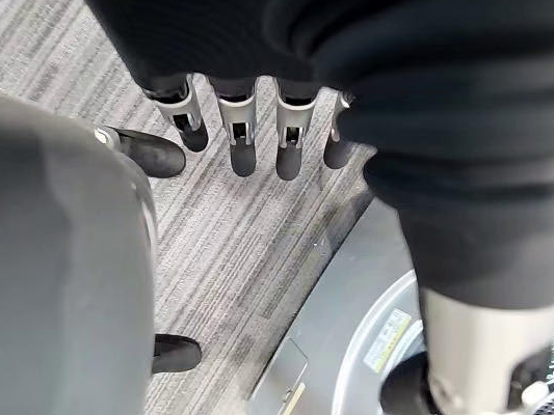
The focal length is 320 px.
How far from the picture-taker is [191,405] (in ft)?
1.95

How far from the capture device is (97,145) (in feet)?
0.63

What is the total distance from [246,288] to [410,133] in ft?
1.88

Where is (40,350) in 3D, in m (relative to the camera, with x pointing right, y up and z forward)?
(-0.100, -0.061, 0.135)

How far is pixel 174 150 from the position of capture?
1.733 ft

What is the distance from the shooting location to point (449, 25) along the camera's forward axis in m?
0.05

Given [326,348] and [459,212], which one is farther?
[326,348]

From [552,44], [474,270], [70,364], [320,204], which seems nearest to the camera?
[552,44]

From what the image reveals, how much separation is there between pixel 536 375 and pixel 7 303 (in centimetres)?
17.6

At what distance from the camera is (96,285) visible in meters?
0.17

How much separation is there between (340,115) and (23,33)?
1.903ft

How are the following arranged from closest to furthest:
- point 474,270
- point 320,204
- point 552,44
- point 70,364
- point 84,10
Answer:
point 552,44 → point 474,270 → point 70,364 → point 84,10 → point 320,204

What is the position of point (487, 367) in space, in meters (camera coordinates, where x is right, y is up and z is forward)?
(0.052, -0.040, 0.079)

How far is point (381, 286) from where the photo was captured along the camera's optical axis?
46.4 centimetres

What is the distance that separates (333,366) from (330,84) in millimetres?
466

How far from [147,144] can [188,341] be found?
338 millimetres

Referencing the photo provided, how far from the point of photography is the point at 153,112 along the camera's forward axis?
525mm

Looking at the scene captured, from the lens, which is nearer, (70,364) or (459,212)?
(459,212)

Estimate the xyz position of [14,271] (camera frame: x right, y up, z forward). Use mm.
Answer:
(-106, -26, 130)

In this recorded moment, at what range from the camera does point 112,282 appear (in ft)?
0.57

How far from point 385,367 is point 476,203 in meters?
0.41

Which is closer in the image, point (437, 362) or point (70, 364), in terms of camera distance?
point (437, 362)

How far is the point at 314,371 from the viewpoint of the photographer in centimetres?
48.5
